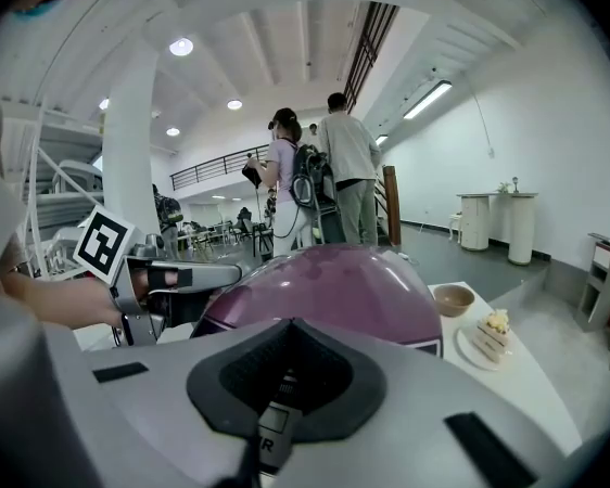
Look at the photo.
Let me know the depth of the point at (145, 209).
0.743 m from the camera.
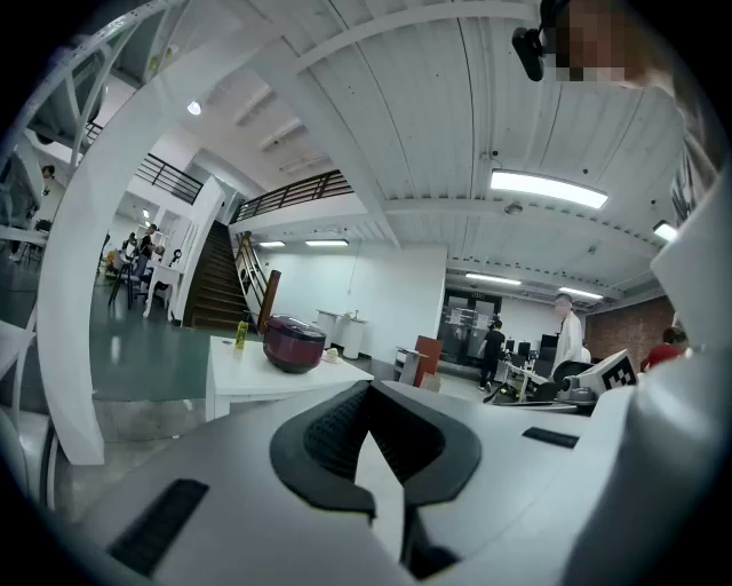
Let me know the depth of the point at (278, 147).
5.011 m from the camera.
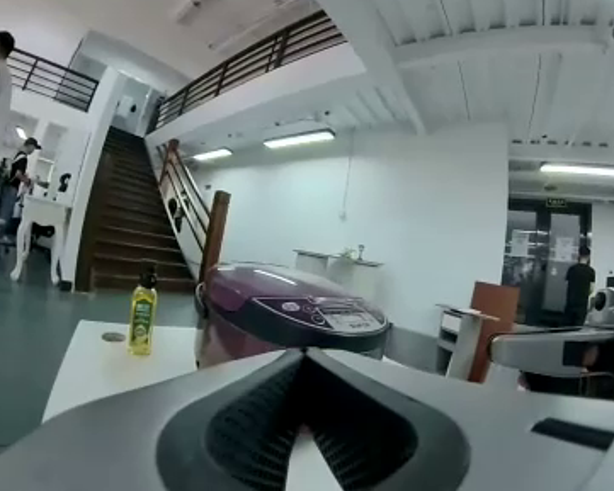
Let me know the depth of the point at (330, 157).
3.609 m from the camera.
